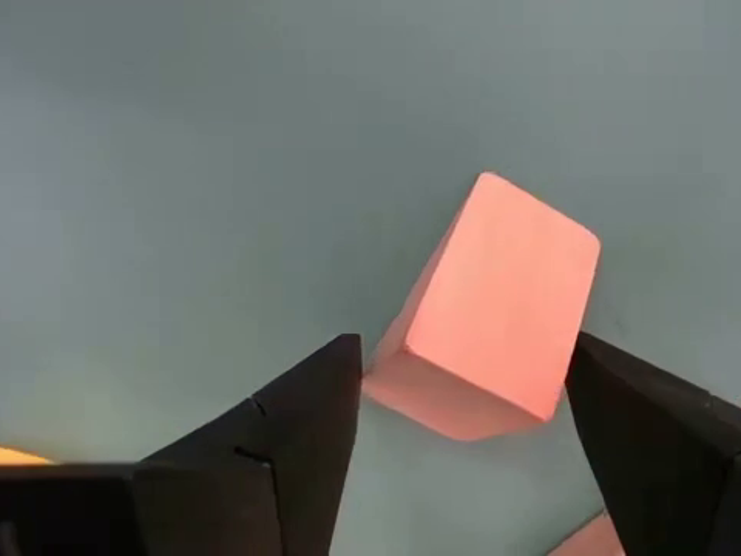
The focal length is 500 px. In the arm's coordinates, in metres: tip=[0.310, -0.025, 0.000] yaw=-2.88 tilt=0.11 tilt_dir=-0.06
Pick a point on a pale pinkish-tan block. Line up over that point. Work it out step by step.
Pale pinkish-tan block: pixel (494, 301)
Where the gripper would land: (475, 360)
Gap right in the picture ≈ 0.003 m
Gap up in the picture ≈ 0.021 m
Picture right, in the arm's axes = (cos(yaw), sin(yaw)) = (cos(-2.88), sin(-2.88)) = (-0.966, -0.259)
Picture up, in the arm's axes = (-sin(yaw), cos(yaw)) = (0.259, -0.966)
Move = gap right * picture right + gap up * picture up = 0.003 * (-0.966, -0.259) + 0.021 * (0.259, -0.966) = (0.003, -0.021) m
Target = tip + move = (0.310, -0.025) + (0.003, -0.021) = (0.313, -0.046) m
Length of the move = sqrt(0.003^2 + (-0.021)^2) = 0.021 m
Already lined up (within 0.02 m)? 0.021 >= 0.02, so no
